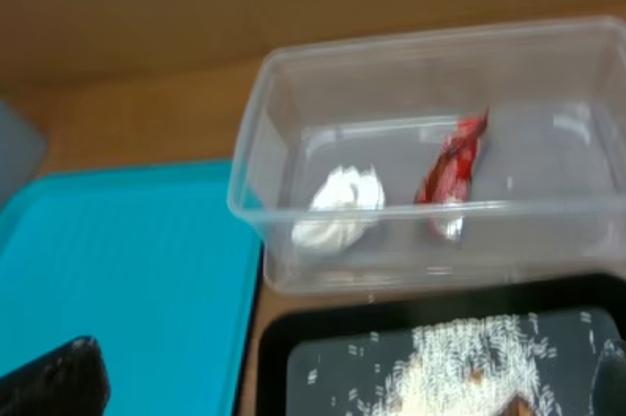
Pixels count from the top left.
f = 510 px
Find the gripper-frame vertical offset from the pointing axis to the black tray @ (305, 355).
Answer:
down: 0.221 m
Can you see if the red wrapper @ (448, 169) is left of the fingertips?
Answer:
no
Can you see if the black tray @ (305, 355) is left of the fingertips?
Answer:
yes
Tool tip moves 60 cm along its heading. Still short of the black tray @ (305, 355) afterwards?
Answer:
no
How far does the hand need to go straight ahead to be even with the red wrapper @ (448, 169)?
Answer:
0.351 m
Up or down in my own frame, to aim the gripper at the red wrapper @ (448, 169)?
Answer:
down
